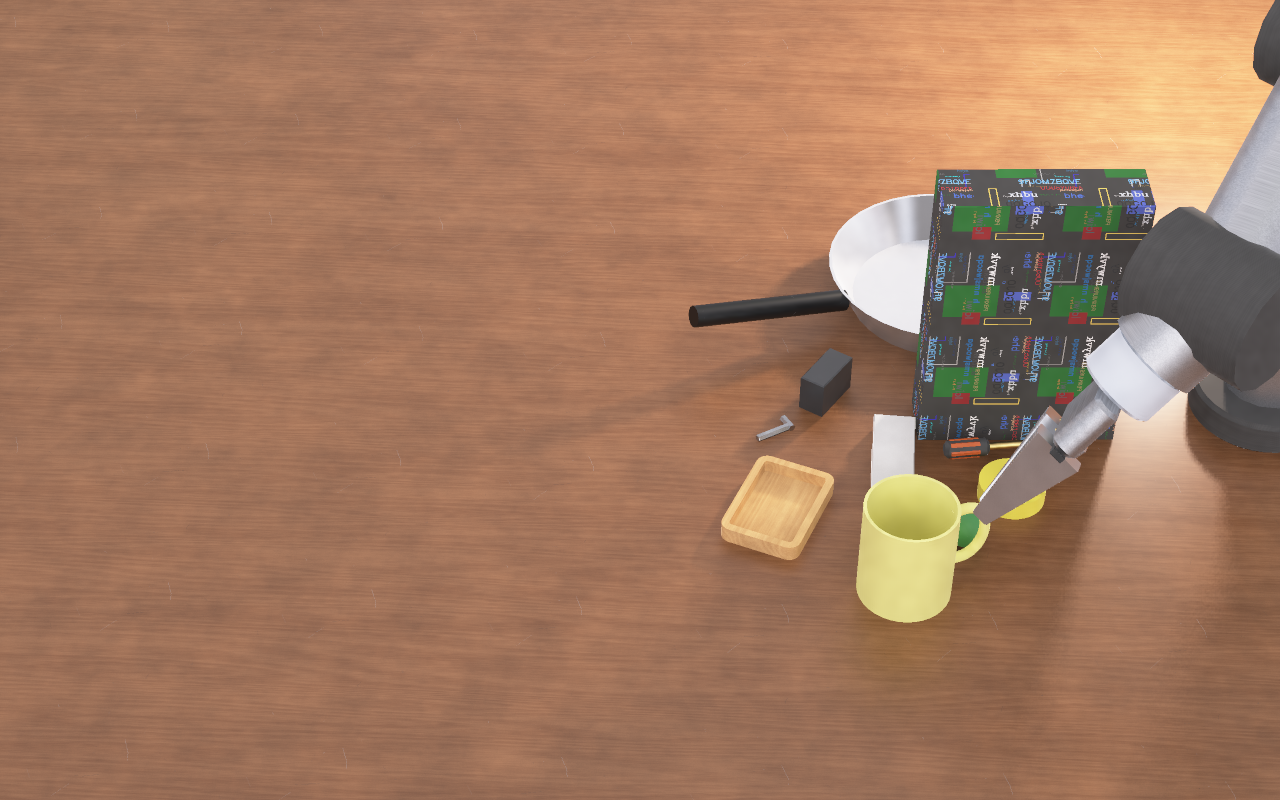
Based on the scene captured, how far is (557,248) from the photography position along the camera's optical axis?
2505 mm

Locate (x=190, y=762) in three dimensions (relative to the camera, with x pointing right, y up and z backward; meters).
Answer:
(-0.380, -0.306, -1.977)

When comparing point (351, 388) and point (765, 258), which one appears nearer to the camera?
point (351, 388)

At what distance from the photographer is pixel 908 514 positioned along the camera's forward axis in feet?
6.976

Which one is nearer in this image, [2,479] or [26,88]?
[2,479]

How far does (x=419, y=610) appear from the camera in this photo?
2.109 metres

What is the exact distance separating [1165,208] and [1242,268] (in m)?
0.727

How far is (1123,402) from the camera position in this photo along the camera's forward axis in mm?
1911

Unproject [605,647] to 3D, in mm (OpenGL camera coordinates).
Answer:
(-31, -220, -2076)

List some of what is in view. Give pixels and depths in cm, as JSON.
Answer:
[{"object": "tray", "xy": [777, 507], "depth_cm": 220.6}, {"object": "box", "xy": [1020, 293], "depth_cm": 215.8}]

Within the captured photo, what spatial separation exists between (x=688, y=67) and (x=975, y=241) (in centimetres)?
73.7

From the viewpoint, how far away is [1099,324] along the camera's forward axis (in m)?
2.184

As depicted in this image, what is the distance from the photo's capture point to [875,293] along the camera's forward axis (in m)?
2.444

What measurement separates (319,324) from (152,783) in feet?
1.987

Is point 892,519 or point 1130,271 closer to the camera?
point 1130,271

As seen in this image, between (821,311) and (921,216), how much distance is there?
0.208 m

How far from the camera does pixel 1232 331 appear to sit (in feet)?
6.034

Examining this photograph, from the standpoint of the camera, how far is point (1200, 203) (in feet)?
8.429
